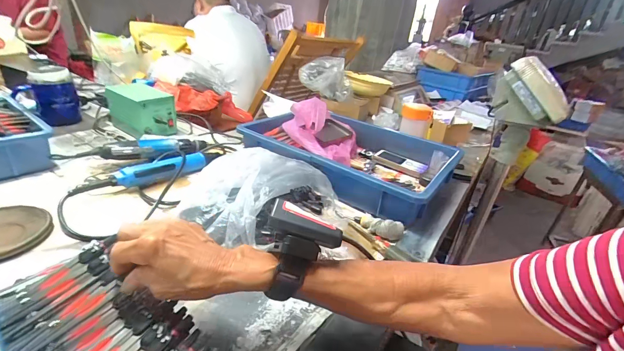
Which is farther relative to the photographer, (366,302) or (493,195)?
(493,195)

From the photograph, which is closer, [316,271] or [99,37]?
[316,271]

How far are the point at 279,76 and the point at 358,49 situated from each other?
0.378 meters

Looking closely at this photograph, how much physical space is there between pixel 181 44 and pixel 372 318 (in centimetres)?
121.3

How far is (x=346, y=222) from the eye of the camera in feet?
1.727

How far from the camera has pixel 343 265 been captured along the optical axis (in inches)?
11.54

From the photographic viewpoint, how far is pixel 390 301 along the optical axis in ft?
0.905

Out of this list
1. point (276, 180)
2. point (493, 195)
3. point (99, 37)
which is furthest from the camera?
point (99, 37)

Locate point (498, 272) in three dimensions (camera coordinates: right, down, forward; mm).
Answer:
(153, 80, 254)

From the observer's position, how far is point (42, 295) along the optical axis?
31.2cm

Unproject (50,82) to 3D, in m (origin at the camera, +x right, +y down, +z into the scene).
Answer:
(-0.622, -0.220, 0.735)

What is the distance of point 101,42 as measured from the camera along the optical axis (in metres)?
1.078

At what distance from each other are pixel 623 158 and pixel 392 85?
91.5cm

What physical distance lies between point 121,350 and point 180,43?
117.0cm

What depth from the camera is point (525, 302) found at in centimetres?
22.4

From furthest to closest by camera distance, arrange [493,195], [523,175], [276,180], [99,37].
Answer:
[523,175]
[99,37]
[493,195]
[276,180]

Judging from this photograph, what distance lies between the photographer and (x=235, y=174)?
50.7cm

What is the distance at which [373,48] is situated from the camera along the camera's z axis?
1.415 metres

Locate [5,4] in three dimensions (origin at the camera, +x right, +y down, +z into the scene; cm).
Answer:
(-150.5, -83.8, 151.9)

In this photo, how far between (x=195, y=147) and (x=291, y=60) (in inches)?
28.36

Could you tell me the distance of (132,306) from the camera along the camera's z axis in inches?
11.98

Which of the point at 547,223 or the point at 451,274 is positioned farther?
the point at 547,223

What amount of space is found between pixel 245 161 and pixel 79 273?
27.8 cm
